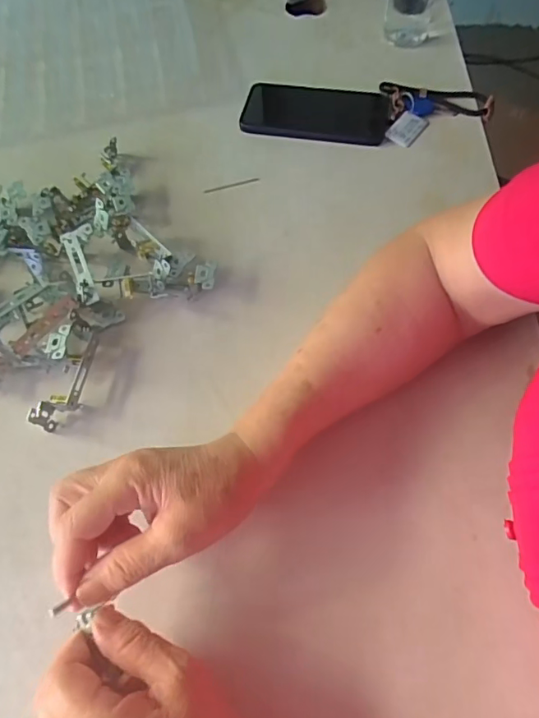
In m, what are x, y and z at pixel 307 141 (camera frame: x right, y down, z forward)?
(0.044, -0.251, 0.558)

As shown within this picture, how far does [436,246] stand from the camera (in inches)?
14.26

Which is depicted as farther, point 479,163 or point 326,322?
point 479,163

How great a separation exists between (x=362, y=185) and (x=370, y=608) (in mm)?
410

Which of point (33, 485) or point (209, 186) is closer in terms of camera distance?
point (33, 485)

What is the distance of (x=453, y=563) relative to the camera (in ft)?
1.14

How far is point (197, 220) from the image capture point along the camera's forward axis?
51.1 centimetres

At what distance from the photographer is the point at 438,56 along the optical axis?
65.5cm

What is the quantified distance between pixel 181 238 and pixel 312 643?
380 millimetres

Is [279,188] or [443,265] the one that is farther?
[279,188]

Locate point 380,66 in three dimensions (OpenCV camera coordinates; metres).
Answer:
(0.152, -0.399, 0.659)

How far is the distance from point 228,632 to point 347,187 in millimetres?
435

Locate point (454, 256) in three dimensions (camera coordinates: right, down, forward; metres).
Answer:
(0.133, -0.074, 0.348)

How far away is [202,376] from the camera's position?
1.422 feet

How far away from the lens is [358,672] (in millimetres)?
322

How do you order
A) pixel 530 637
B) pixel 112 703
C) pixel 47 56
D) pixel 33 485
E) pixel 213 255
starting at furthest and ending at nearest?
pixel 47 56 → pixel 213 255 → pixel 33 485 → pixel 530 637 → pixel 112 703

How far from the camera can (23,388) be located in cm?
42.9

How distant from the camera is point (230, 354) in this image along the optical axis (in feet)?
1.44

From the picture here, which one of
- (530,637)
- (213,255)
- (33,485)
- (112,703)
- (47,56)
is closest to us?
(112,703)

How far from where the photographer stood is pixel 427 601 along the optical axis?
33.6 centimetres

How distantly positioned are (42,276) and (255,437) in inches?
11.59

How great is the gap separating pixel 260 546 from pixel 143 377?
178mm

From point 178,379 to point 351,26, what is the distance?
0.54 m
